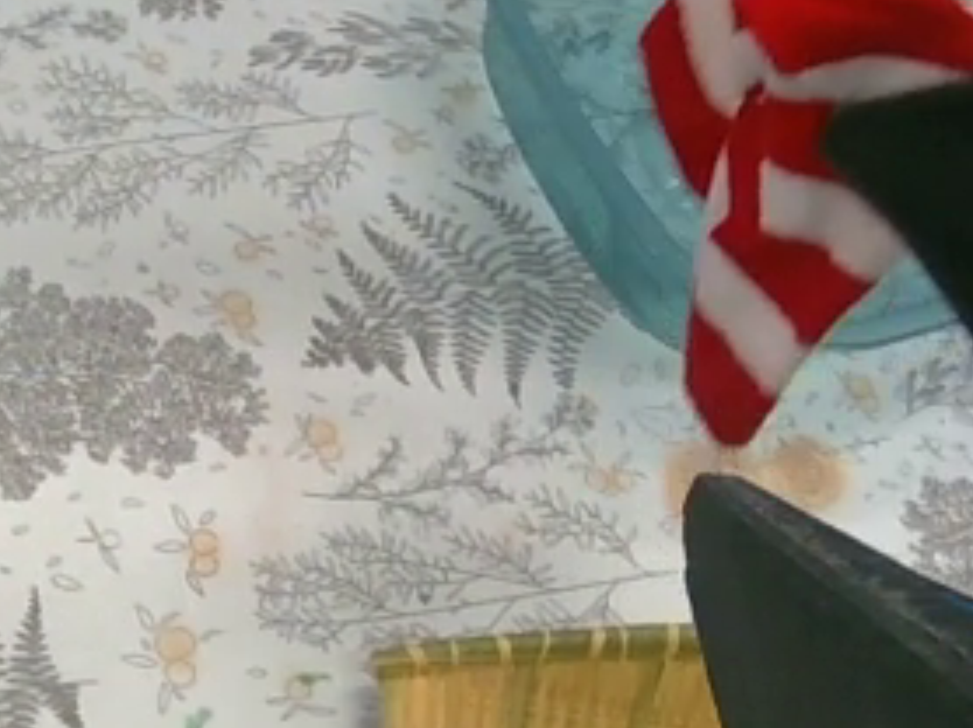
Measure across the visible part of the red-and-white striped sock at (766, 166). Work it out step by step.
Real size ≈ 6.5 cm
Edges: (653, 92), (901, 256)
Apparent size = √((901 - 653)² + (256 - 92)²) = 297 px
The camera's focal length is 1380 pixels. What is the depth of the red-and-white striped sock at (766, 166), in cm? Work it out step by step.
Depth = focal length · real size / apparent size = 1380 · 6.5 / 297 = 30.2 cm
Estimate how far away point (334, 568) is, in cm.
47.3
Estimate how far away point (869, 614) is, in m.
0.100
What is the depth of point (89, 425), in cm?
48.0
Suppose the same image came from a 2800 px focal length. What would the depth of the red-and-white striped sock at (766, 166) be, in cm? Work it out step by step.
Depth = focal length · real size / apparent size = 2800 · 6.5 / 297 = 61.3 cm
